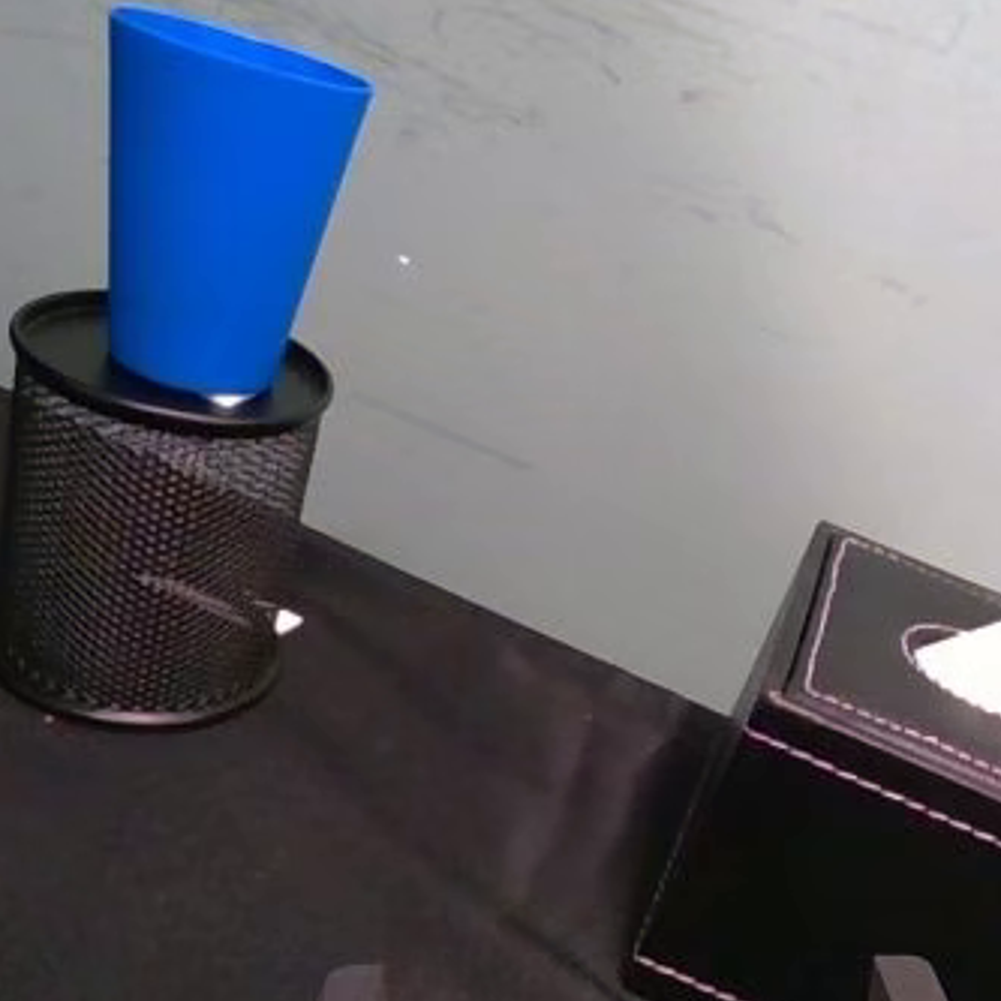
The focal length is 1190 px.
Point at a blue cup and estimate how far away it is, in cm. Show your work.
Pixel: (232, 127)
Opposite edges: (111, 178), (316, 246)
Size in the image = √((316 - 111)² + (246 - 178)²) = 216 px
Actual size ≈ 5.0 cm
Distance = focal length × actual size / size in the image = 1190 × 5.0 / 216 = 27.5 cm
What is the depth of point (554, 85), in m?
0.622
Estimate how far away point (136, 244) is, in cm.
28.3
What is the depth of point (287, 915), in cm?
29.1
